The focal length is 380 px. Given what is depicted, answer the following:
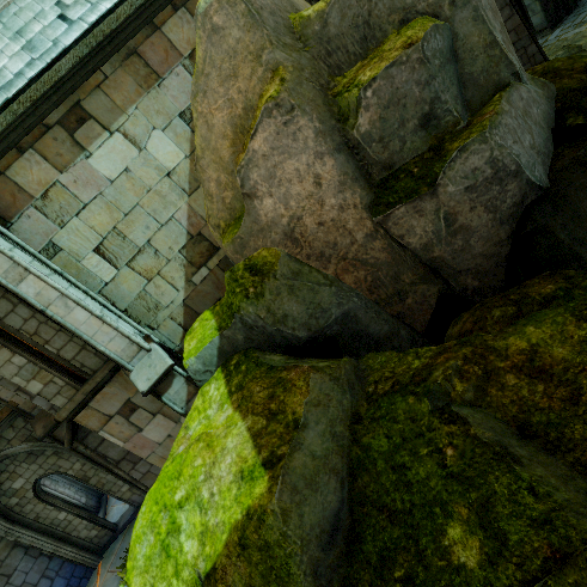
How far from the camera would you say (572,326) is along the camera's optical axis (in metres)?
2.86

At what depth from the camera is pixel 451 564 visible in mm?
2197

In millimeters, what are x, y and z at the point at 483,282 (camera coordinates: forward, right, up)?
(5854, 2999, 168)

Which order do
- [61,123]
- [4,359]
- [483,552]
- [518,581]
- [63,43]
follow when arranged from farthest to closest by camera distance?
[4,359] → [61,123] → [63,43] → [483,552] → [518,581]

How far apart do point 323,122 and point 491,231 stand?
289 cm

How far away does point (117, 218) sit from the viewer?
311 inches

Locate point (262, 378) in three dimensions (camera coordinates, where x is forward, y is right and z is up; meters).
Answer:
(4.22, -0.33, -0.93)

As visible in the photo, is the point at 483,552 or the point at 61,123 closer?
the point at 483,552

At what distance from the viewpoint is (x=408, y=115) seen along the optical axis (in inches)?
208

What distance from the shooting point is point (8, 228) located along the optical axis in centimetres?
731

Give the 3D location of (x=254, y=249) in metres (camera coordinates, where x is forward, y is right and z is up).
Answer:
(6.29, -0.62, 0.72)

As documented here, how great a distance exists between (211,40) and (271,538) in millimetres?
6488

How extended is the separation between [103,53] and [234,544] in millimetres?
8094

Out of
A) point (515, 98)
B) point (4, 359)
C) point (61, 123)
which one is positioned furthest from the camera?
point (4, 359)

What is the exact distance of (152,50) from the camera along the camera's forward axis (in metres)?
7.52

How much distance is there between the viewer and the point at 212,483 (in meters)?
3.44

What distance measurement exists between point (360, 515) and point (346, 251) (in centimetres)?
398

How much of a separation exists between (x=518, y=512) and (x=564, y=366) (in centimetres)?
119

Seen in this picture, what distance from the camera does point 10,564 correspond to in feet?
33.8

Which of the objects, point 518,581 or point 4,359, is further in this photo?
point 4,359

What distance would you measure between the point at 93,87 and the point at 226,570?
803cm

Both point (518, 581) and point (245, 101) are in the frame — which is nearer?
point (518, 581)

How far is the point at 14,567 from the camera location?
1036 centimetres
